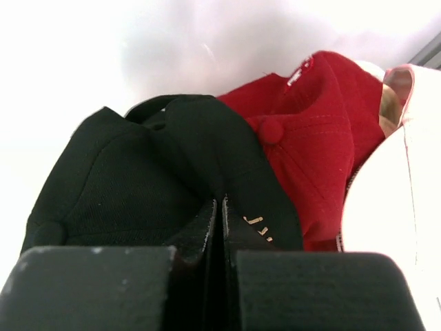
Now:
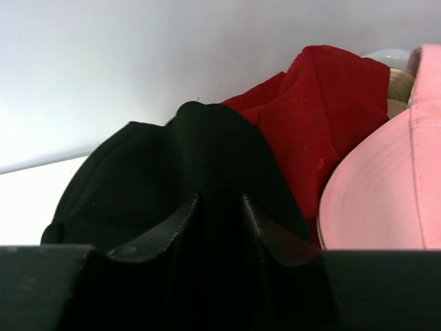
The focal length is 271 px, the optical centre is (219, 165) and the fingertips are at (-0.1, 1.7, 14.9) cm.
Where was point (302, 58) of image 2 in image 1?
[319, 63]
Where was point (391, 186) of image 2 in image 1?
[393, 202]
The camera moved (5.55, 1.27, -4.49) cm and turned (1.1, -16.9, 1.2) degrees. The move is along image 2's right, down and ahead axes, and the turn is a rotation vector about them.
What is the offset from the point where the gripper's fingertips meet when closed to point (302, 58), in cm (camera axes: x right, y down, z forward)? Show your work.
Same point in image 1: (319, 63)
Lens distortion: small
With the camera's turn undone = (319, 63) rotated by (-1.1, 16.9, -1.2) degrees = (420, 48)
Shift in x = 420 - 302 = 118 px
Pixels from centre = 420 - 219 = 201 px
Depth = (focal length × move right - pixels from centre × move ahead) / shift = (271 × 5.55 - 201 × (-4.49)) / 118 = (1504.05 - (-902.49)) / 118 = 2406.54 / 118 = 20.4 cm
Right of the camera = (x - centre x) × depth / focal length = (302 - 219) × 20.4 / 271 = 6.2 cm
Down from the camera = (y - centre y) × depth / focal length = (58 - 165) × 20.4 / 271 = -8.1 cm
Offset = (right, down, depth) - fingertips = (6.2, -8.1, 20.4) - (-0.1, 1.7, 14.9) = (6.3, -9.8, 5.5) cm
Would closing now pinch that exact spot? no
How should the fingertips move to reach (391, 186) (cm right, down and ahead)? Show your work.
Same point in image 1: (393, 202)
Lens distortion: small
With the camera's turn undone = (393, 202) rotated by (-1.1, 16.9, -1.2) degrees = (540, 213)
Shift in x = 540 - 391 = 149 px
Pixels from centre = 540 - 219 = 321 px
Depth = (focal length × move right - pixels from centre × move ahead) / shift = (271 × 5.55 - 321 × (-4.49)) / 149 = (1504.05 - (-1441.29)) / 149 = 2945.34 / 149 = 19.8 cm
Right of the camera ≈ 12.9 cm
Down from the camera ≈ 1.6 cm
Offset = (right, down, depth) - fingertips = (12.9, 1.6, 19.8) - (-0.1, 1.7, 14.9) = (13.0, -0.1, 4.9) cm
Would closing now pinch that exact spot? no
